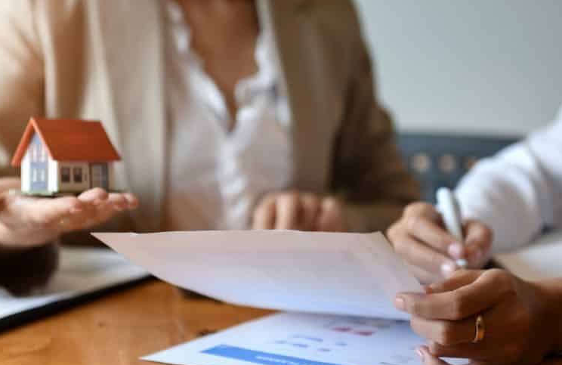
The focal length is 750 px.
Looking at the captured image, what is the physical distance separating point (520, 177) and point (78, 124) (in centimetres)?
66

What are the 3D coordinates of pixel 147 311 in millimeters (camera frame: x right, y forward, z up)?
(-121, 677, -117)

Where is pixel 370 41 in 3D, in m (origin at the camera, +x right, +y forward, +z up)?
(0.26, 2.17, 0.41)

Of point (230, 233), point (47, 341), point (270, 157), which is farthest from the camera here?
point (270, 157)

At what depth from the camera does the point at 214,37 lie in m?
1.23

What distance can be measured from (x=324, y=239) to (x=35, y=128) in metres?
0.23

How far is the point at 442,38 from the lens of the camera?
215 centimetres

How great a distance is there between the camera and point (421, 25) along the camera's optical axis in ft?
7.05

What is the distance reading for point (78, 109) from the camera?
36.6 inches

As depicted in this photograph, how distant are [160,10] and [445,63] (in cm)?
125

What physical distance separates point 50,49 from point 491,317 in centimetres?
67

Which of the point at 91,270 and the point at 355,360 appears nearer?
the point at 355,360

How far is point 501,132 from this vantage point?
214 centimetres

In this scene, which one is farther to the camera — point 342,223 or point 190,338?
point 342,223

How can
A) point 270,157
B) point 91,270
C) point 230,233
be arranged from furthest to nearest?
point 270,157
point 91,270
point 230,233

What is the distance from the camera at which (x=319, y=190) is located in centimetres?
130

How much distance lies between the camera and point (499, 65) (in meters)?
2.13

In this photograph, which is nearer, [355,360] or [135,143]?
[355,360]

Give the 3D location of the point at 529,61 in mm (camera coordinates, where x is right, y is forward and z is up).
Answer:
(711, 2124, 346)

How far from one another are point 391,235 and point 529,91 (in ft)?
5.21

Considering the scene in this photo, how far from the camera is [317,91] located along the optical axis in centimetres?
127

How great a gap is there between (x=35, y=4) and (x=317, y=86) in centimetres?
49

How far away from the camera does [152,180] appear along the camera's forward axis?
1040 millimetres
